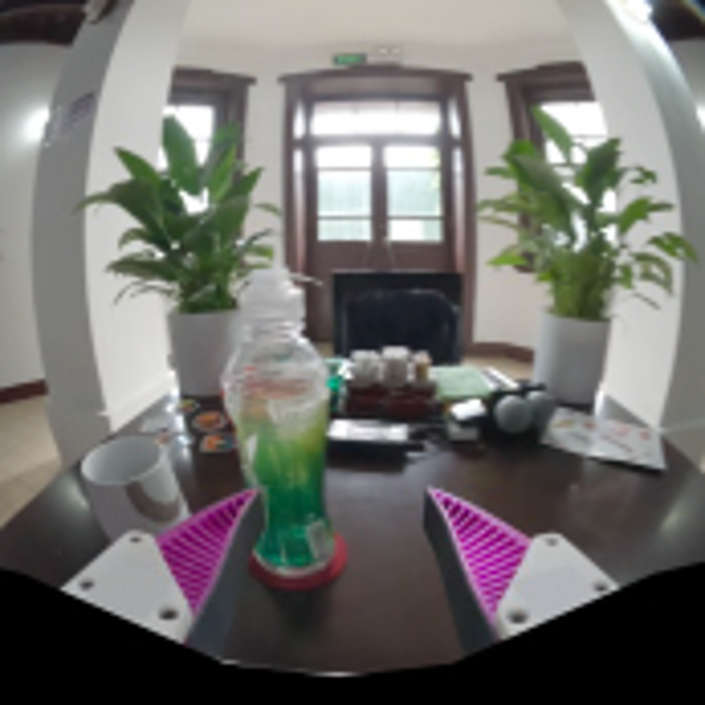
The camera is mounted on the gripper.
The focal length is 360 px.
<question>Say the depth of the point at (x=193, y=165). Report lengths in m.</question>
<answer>~0.526 m</answer>
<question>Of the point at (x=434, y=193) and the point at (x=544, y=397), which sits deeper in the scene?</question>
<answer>the point at (x=434, y=193)</answer>
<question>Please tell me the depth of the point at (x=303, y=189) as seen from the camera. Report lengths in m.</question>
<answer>~3.130 m</answer>
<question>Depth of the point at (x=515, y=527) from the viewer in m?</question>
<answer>~0.294 m</answer>
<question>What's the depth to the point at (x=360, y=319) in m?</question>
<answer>~1.065 m</answer>
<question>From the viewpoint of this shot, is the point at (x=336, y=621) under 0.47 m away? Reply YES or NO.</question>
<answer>YES</answer>
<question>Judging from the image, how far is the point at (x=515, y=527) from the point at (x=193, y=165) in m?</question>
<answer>~0.715 m</answer>
